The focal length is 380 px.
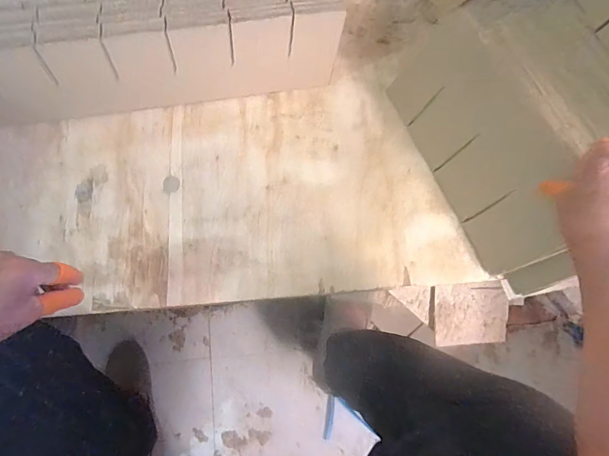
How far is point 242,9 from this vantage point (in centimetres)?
48.6

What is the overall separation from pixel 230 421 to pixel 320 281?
41.8 centimetres

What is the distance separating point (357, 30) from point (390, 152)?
0.813 ft

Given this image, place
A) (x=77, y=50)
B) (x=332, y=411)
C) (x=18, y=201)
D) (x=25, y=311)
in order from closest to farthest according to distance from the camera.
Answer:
1. (x=25, y=311)
2. (x=77, y=50)
3. (x=18, y=201)
4. (x=332, y=411)

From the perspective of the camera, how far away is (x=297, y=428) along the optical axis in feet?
2.416

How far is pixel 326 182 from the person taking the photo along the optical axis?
55.8 cm

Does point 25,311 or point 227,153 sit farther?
point 227,153

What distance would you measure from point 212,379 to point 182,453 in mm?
140

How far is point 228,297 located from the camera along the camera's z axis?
483 mm

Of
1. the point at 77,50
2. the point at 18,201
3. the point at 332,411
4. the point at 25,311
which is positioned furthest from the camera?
the point at 332,411

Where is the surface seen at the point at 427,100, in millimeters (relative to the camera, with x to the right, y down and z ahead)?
(171, -181, 563)

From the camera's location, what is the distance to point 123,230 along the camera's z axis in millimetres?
503

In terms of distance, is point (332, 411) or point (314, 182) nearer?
point (314, 182)

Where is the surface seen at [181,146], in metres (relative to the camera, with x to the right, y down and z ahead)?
(-0.187, -0.123, 0.559)

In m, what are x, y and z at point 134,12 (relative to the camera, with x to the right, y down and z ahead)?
(-0.219, -0.278, 0.467)

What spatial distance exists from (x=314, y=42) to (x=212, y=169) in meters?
0.230

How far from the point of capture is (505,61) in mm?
496

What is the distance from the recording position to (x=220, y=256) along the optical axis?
1.650ft

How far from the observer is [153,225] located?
0.510 m

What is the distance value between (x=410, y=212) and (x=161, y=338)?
55.5 cm

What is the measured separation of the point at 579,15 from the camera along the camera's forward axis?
51.9cm

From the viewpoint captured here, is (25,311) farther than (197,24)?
No

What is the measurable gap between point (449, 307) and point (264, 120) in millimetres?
400
